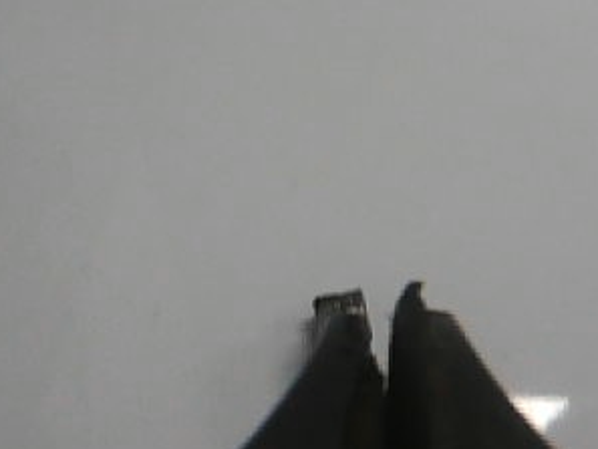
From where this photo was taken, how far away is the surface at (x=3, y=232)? 16.9 in
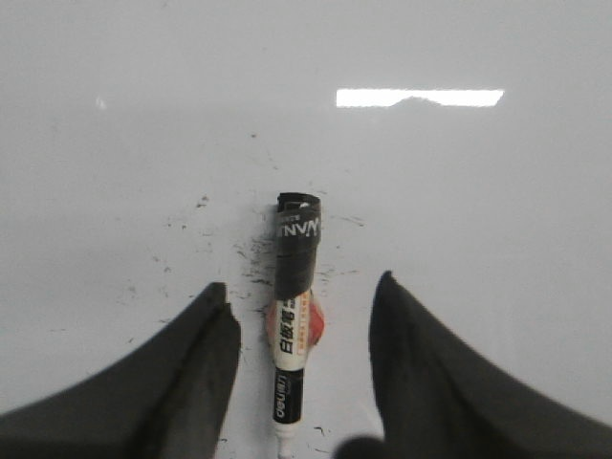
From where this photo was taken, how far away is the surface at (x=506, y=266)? 9.9 in
